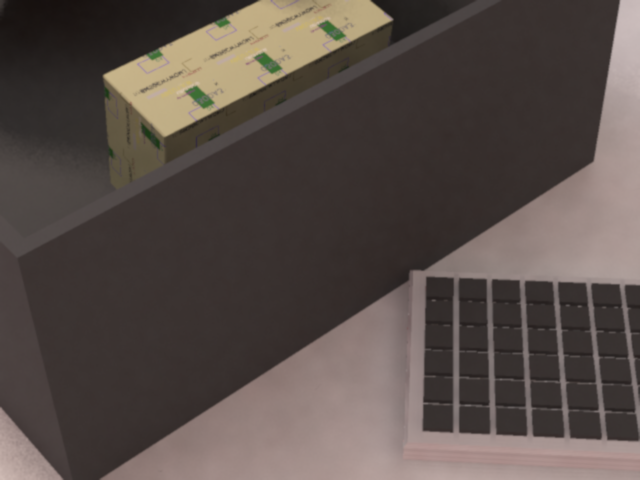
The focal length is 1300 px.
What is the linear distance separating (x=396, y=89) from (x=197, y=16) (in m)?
0.350

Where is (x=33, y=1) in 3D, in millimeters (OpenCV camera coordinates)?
(-220, -183, 999)

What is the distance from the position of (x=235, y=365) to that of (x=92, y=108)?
0.905ft

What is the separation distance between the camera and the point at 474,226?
2.611 feet

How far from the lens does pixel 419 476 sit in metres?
0.675

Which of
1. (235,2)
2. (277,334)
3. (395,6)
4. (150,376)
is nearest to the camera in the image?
(150,376)

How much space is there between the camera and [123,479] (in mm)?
677

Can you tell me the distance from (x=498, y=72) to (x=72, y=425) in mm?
299

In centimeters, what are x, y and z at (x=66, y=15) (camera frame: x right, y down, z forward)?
(-19.1, -17.0, 98.5)

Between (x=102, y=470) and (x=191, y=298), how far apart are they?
10.6 cm

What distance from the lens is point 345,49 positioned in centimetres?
79.7

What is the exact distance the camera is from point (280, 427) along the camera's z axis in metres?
0.700

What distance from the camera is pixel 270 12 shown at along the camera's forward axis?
2.646 ft

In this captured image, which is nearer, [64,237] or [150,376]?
[64,237]

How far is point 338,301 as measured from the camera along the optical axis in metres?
0.739

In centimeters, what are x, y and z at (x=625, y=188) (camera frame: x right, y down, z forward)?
(19.6, -3.3, 83.5)

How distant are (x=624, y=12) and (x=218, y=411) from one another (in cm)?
47.3

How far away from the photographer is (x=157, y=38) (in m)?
0.960

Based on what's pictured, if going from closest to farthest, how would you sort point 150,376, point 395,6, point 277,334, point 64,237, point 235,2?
point 64,237 → point 150,376 → point 277,334 → point 395,6 → point 235,2

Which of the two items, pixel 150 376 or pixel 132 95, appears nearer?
pixel 150 376

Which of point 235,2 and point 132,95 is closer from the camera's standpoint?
point 132,95

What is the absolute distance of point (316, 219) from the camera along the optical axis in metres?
0.683
